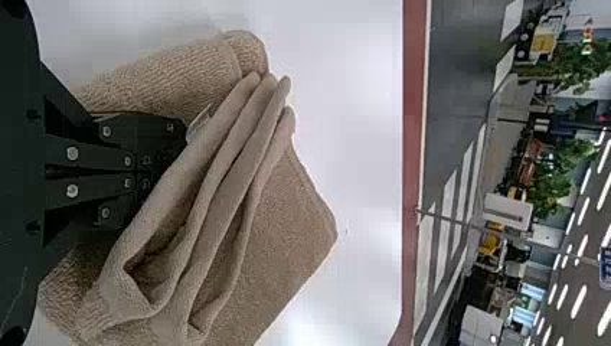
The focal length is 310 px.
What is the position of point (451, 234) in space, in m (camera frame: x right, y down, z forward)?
(2.662, 1.140, 5.663)

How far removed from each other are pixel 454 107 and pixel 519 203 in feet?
13.54

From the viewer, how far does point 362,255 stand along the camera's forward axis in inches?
19.50

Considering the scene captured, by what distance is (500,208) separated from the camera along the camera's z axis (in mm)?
6846

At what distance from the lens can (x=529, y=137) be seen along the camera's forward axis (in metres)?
11.84

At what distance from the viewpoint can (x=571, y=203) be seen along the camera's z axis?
12040mm

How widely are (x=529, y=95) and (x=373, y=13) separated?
1037.5cm

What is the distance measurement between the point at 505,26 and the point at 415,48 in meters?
4.36

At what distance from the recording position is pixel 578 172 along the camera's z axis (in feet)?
38.80

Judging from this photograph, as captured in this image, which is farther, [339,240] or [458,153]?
[458,153]

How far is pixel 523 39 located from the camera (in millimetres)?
7183

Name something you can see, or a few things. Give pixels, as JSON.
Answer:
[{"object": "towel", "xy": [281, 238]}]

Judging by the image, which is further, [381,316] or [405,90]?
[405,90]

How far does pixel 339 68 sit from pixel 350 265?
0.29 meters

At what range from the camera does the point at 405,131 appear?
9.184 feet

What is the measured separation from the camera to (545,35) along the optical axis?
6794 millimetres

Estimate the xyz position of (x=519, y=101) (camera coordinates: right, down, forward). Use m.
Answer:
(5.629, -1.847, 8.141)

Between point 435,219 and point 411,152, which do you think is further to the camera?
point 435,219
